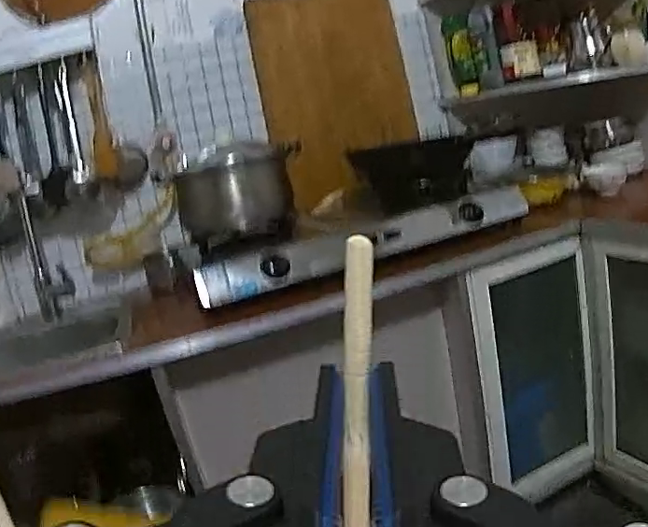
- whats closer to the camera the point at (523, 84) or the point at (68, 417)
= point at (68, 417)
- Going by depth from the camera, is the point at (162, 85) the nearer one relative to the point at (391, 452)?
= Nope.
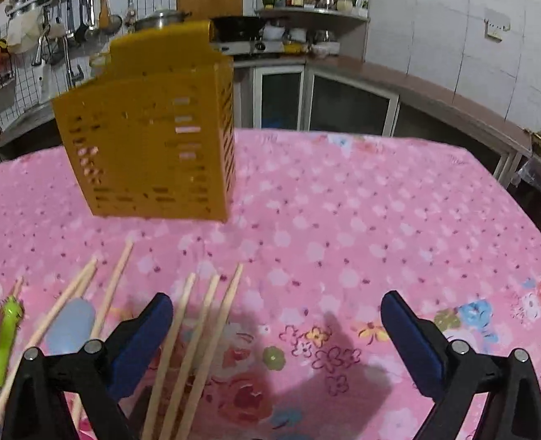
- whats closer to the camera the point at (116, 177) or the point at (291, 119)
= point at (116, 177)
- Going by depth from the camera, is the point at (189, 139) the nearer one relative to the point at (406, 33)?
= Yep.
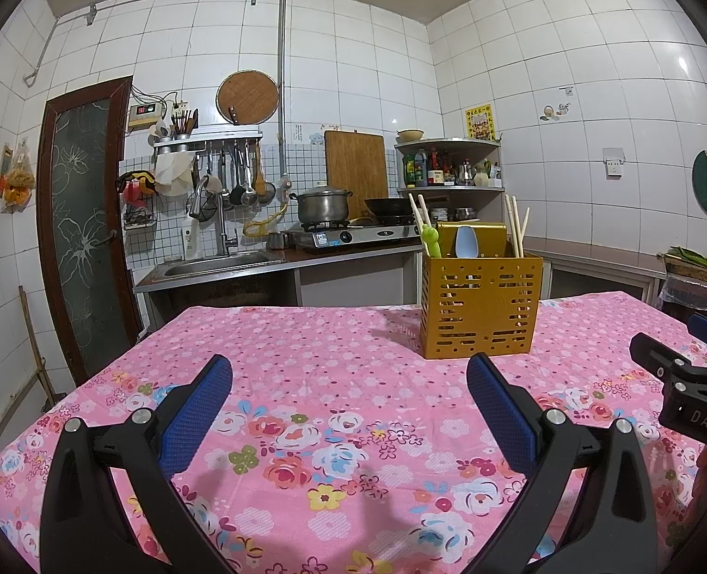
- whats closer to the camera the point at (482, 195) or the point at (331, 459)
= point at (331, 459)
- Going by depth from the camera, is the point at (424, 146) the nearer one relative to the point at (132, 302)?
= Nope.
